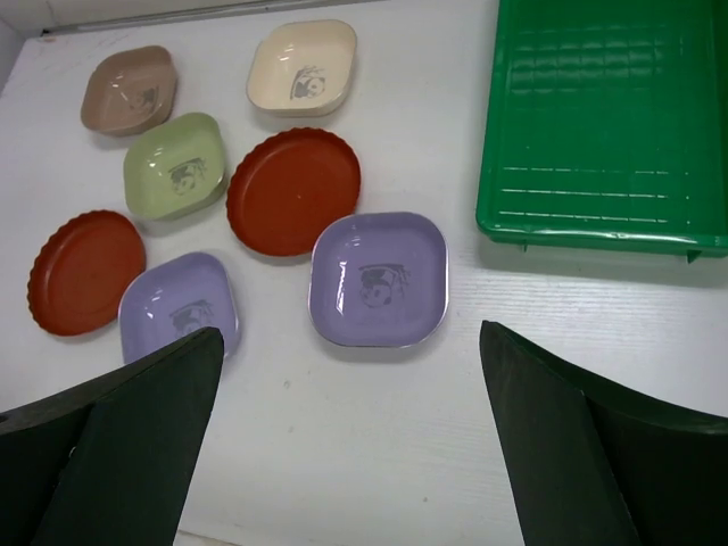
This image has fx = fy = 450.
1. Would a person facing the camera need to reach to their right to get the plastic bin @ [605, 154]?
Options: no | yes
no
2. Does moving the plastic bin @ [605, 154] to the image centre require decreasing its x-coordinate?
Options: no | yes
yes
